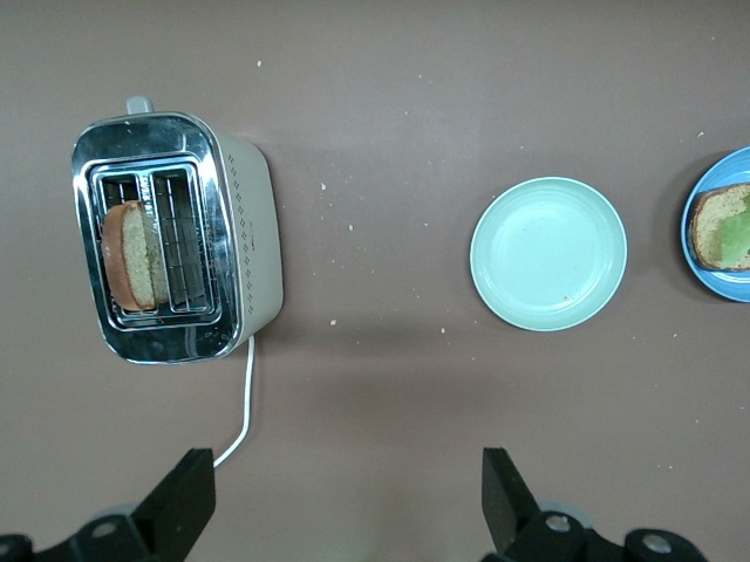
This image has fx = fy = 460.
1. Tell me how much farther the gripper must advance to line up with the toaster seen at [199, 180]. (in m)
0.278
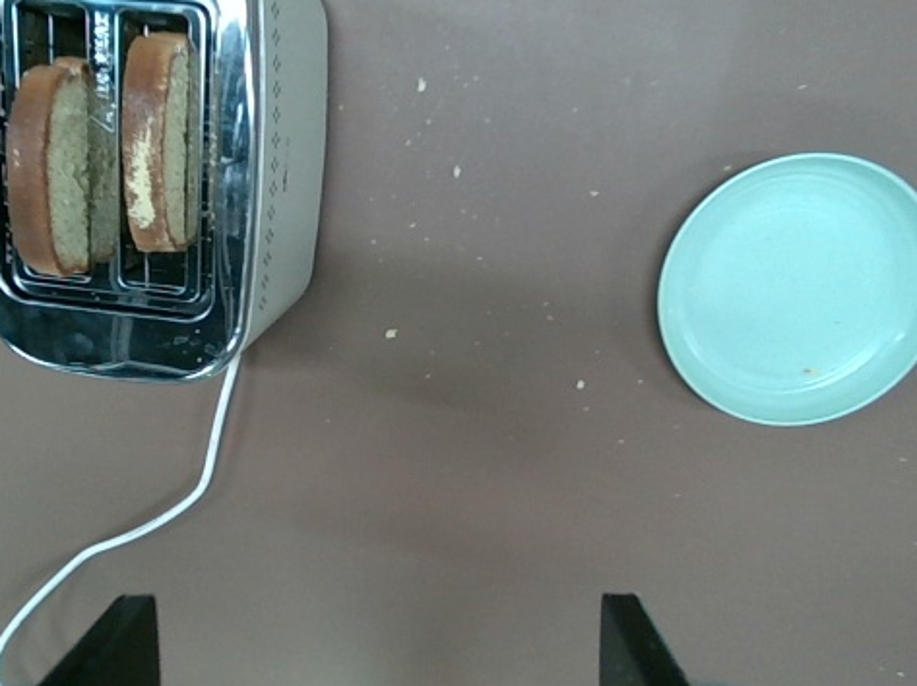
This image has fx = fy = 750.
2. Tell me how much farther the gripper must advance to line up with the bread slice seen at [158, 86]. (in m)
0.182
